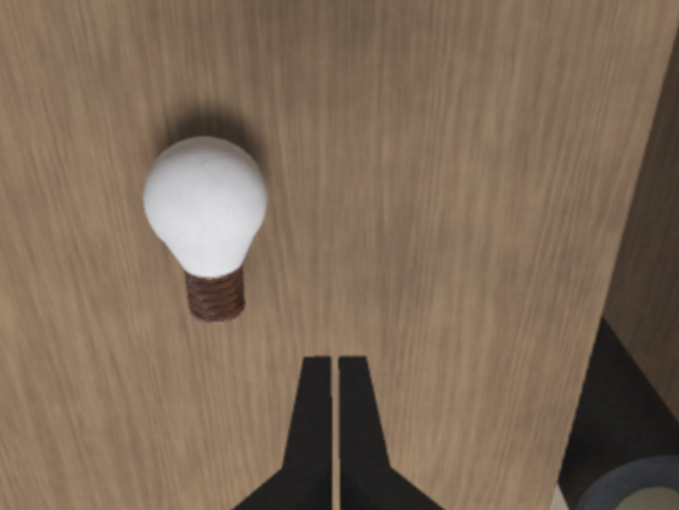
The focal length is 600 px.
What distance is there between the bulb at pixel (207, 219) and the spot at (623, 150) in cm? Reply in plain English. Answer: approx 18.9 centimetres
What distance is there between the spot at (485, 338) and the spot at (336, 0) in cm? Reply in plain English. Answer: approx 18.9 centimetres
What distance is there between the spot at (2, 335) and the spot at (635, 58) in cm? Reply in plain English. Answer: approx 32.8 centimetres
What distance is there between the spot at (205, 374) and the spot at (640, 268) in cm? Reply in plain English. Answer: approx 73.2 centimetres
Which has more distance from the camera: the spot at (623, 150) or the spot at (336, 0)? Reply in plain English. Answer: Farther: the spot at (623, 150)
